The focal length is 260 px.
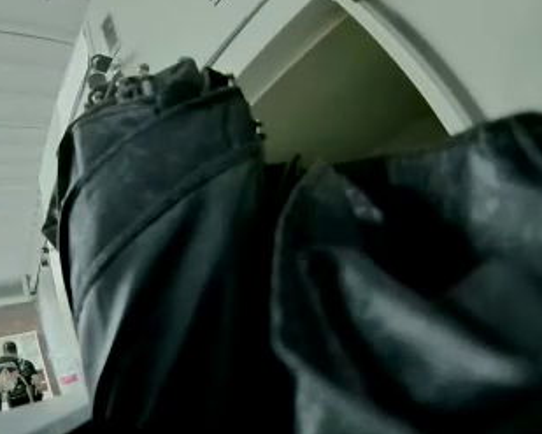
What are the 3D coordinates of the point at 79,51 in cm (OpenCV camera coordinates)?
(-35.6, -35.0, 40.8)

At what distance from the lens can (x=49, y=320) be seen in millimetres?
2774

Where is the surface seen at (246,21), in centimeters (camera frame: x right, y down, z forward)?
(-1.1, -14.4, 17.9)

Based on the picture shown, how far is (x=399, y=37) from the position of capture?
124 mm

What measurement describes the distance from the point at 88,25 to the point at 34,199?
2.624 m

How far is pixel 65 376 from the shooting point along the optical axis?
1286 millimetres

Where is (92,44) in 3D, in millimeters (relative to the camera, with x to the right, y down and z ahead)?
(-295, -323, 370)

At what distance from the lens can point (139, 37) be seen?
0.257 metres

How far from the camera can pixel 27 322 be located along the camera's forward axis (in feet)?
9.615

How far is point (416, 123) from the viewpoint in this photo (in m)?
0.447

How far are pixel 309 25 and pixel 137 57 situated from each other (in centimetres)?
20.4

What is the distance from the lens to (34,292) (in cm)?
325.3

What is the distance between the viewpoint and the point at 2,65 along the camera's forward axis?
0.979 meters

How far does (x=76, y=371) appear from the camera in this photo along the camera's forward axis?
4.384ft

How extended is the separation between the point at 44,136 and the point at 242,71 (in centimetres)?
228.2
